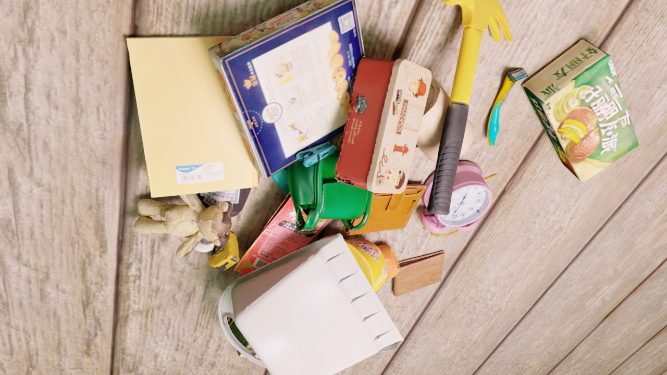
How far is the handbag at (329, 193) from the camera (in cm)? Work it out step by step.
Edge pixels: (289, 193), (372, 193)
True size ~ 12.2 cm
Size in pixels = 372 - 289 = 83 px
Focal length ~ 480 px
Distance = focal length * true size / size in pixels = 480 * 12.2 / 83 = 70.6 cm
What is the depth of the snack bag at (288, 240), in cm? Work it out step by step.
Edge pixels: (291, 197), (236, 271)
True size ~ 15.2 cm
Size in pixels = sqrt((291 - 236)**2 + (271 - 197)**2) = 92 px
Distance = focal length * true size / size in pixels = 480 * 15.2 / 92 = 79.3 cm
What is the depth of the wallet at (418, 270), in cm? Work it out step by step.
Edge pixels: (392, 280), (442, 267)
True size ~ 11.0 cm
Size in pixels = sqrt((442 - 392)**2 + (280 - 267)**2) = 52 px
Distance = focal length * true size / size in pixels = 480 * 11.0 / 52 = 101.5 cm
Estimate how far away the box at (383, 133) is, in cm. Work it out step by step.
Edge pixels: (402, 59), (371, 192)
True size ~ 18.0 cm
Size in pixels = sqrt((402 - 371)**2 + (192 - 59)**2) = 137 px
Distance = focal length * true size / size in pixels = 480 * 18.0 / 137 = 63.1 cm
